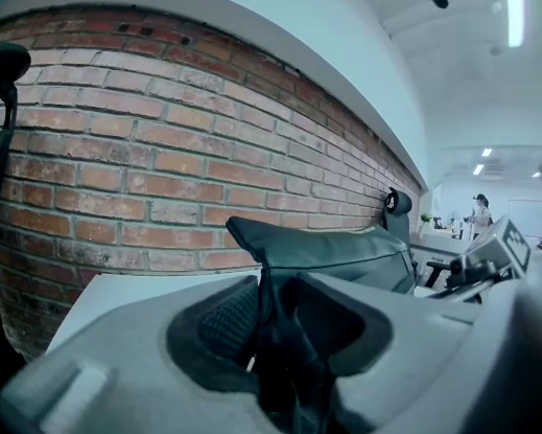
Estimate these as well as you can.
**How much distance separates the camera from the spot at [345, 83]?**
Close to 16.3 inches.

**Is it the brick wall near [134, 164] or the spot at [417, 139] that's farther from the camera?**
The spot at [417, 139] is further.

**Is the spot at [393, 268] more distant from the camera than 13 inches? Reply YES or NO.**
NO

**Given the spot at [333, 204] and the spot at [339, 264], return the one closer to the camera.**
The spot at [339, 264] is in front.

**Which is the closer of the two, the spot at [171, 107] or the spot at [252, 231]?**
The spot at [252, 231] is nearer.

